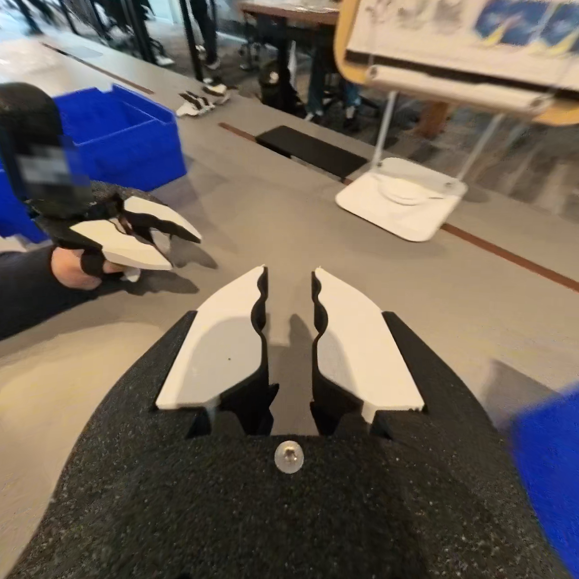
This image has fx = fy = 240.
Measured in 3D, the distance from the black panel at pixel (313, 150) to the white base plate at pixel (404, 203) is 9.8 inches.
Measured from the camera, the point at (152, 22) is 180.2 inches away.
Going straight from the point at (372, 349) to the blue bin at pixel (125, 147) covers 18.1 inches.
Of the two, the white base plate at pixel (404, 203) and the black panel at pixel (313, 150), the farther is the black panel.
